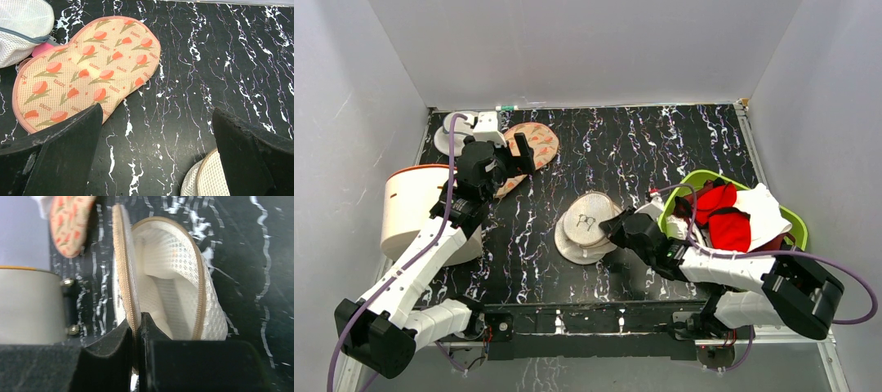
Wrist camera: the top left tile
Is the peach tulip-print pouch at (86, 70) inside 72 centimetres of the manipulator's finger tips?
yes

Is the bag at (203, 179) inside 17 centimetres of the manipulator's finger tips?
no

